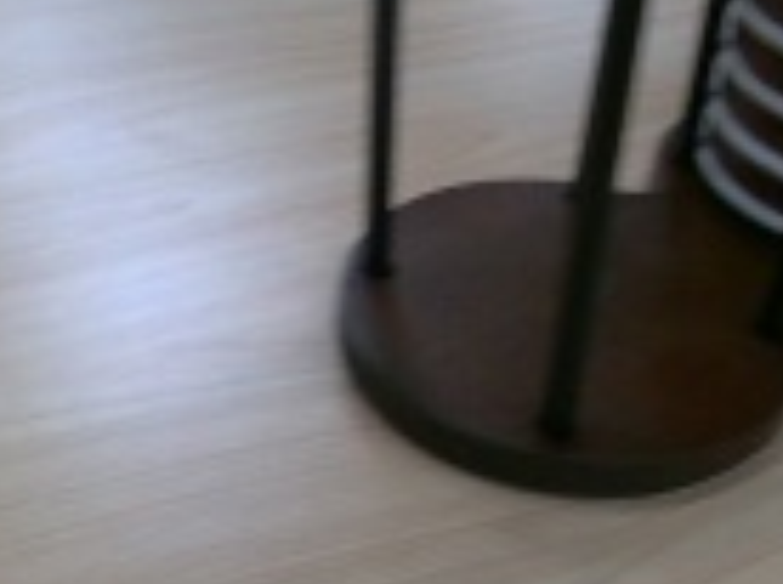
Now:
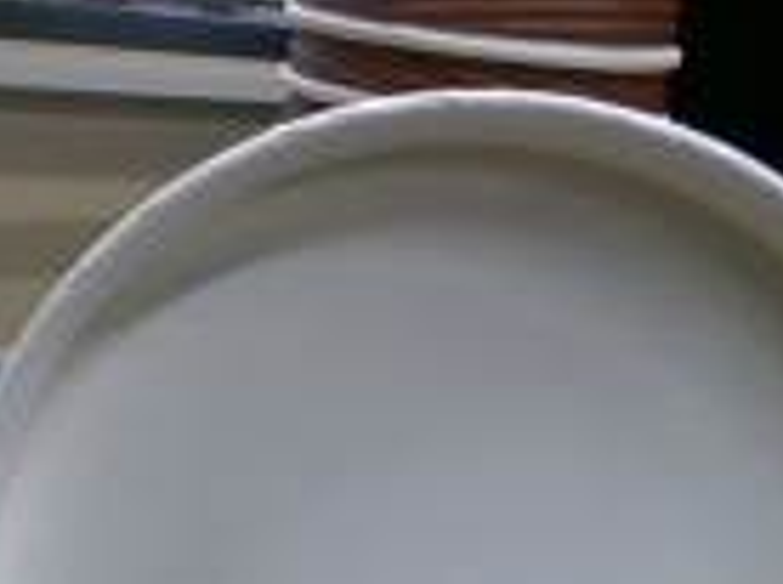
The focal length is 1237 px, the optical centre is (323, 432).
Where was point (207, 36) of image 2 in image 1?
out of view
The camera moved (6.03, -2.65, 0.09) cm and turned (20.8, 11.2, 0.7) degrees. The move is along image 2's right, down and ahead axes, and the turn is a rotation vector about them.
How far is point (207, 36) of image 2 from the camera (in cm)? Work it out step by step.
Same point in image 1: out of view, so can't triangulate
Depth ≈ 128.4 cm
